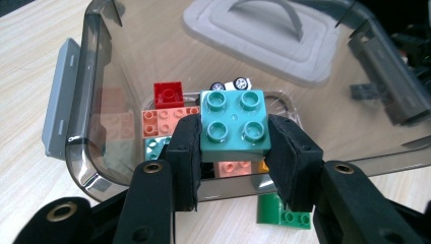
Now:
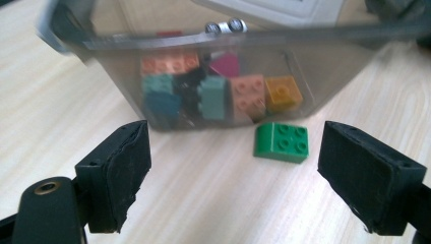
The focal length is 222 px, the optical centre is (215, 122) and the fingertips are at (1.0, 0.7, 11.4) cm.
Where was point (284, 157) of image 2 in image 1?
[287, 226]
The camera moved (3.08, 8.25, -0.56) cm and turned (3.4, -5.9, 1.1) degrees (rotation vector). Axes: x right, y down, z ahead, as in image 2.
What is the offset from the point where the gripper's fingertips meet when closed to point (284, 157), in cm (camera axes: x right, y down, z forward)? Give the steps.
Same point in image 1: (287, 226)
Lens distortion: small
With the camera's turn undone = (287, 226) rotated by (-3.4, 5.9, -1.1) degrees = (318, 246)
Shift in y = 246 - 157 = 89 px
Pixels from centre = 246 - 122 = 124 px
Depth = (focal length * move down - pixels from centre * move ahead) / shift = (222 * 8.25 - 124 * (-0.56)) / 89 = (1831.5 - (-69.44)) / 89 = 1900.94 / 89 = 21.4 cm
Right of the camera = (x - centre x) * depth / focal length = (284 - 215) * 21.4 / 222 = 6.7 cm
Down from the camera = (y - centre y) * depth / focal length = (157 - 122) * 21.4 / 222 = 3.4 cm
Offset = (right, down, depth) - fingertips = (6.7, 3.4, 21.4) - (1.0, 0.7, 11.4) = (5.7, 2.7, 10.0) cm
If I closed now, would that point be between the fingertips? no
